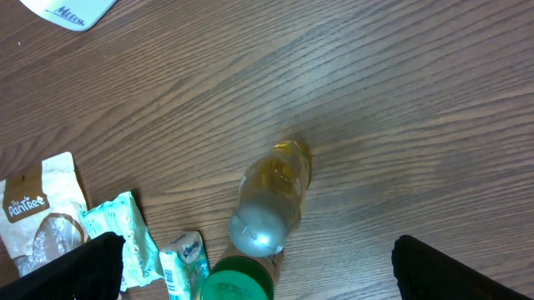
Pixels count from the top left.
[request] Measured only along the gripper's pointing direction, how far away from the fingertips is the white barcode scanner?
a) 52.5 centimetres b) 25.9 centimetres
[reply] b)
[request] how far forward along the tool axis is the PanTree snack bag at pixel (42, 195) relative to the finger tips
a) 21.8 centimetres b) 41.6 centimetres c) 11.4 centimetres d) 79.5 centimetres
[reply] a)
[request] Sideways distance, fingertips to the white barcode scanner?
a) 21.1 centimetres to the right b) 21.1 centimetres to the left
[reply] b)
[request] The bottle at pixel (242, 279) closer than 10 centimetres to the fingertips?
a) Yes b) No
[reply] b)
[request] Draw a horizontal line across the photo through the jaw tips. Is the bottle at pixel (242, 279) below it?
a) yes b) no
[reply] a)
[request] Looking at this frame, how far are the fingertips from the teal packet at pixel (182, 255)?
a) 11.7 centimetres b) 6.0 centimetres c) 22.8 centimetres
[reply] c)
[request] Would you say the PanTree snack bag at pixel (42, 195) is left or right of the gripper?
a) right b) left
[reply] b)
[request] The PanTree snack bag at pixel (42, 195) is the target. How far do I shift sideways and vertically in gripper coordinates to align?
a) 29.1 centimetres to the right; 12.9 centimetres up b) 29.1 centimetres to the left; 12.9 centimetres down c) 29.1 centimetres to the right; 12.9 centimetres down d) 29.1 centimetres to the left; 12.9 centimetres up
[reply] b)
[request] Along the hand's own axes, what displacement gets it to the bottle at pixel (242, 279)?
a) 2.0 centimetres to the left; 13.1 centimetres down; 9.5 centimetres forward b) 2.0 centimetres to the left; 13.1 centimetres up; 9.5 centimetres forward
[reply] a)
